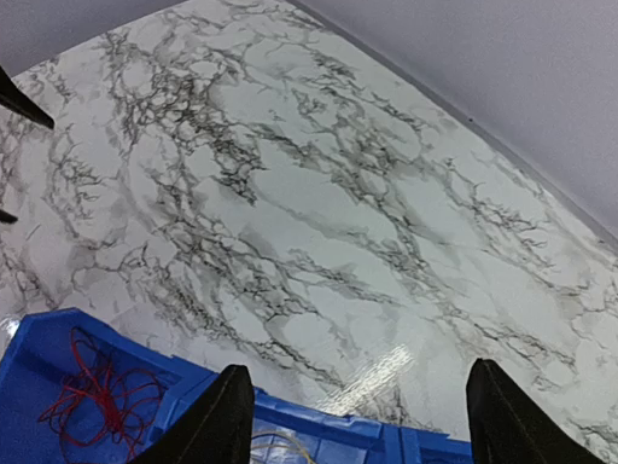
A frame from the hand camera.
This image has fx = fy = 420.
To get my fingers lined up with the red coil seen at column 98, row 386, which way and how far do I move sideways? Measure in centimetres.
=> About 24.6 centimetres to the left.
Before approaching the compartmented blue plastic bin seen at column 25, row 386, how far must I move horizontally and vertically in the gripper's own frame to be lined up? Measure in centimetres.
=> Move the gripper 26.5 centimetres to the left and 16.3 centimetres down.
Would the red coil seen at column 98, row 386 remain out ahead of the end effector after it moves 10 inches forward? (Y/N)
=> N.
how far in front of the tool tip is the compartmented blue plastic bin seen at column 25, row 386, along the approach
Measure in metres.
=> About 0.071 metres along the axis.
